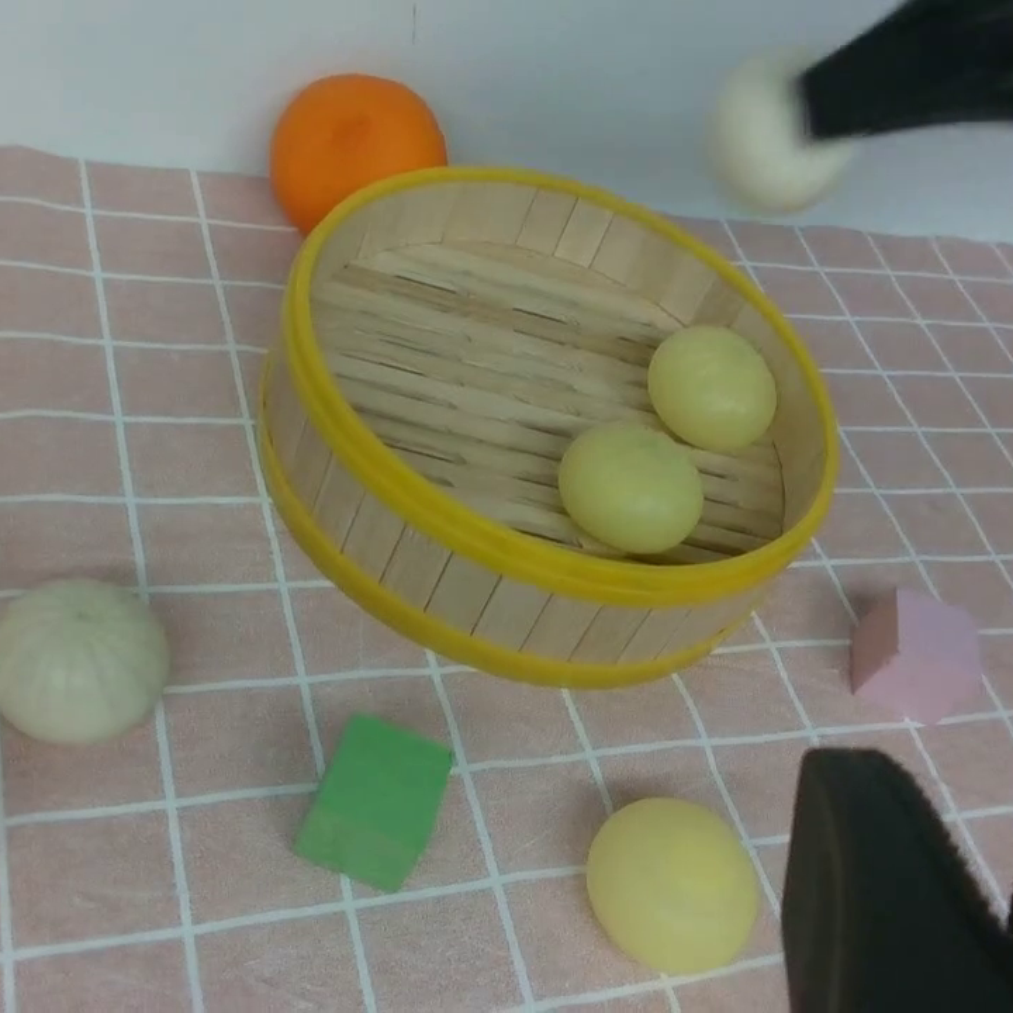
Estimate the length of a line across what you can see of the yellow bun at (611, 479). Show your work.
True span ≈ 5.2 cm
Opposite edges: (562, 460), (699, 515)
Span in pixels = √((699 - 562)² + (515 - 460)²) = 148 px
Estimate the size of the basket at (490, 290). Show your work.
True span ≈ 19.7 cm
Opposite edges: (285, 329), (809, 538)
Span in pixels = √((809 - 285)² + (538 - 329)²) = 564 px
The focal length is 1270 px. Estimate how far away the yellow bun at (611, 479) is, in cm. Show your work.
Distance from the camera = focal length · true span / span in pixels = 1270 · 5.2 / 148 = 44.6 cm
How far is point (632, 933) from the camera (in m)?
0.384
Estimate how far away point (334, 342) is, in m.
0.481
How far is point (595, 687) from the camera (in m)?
0.461
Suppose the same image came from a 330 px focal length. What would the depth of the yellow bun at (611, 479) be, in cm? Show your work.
Distance from the camera = focal length · true span / span in pixels = 330 · 5.2 / 148 = 11.6 cm
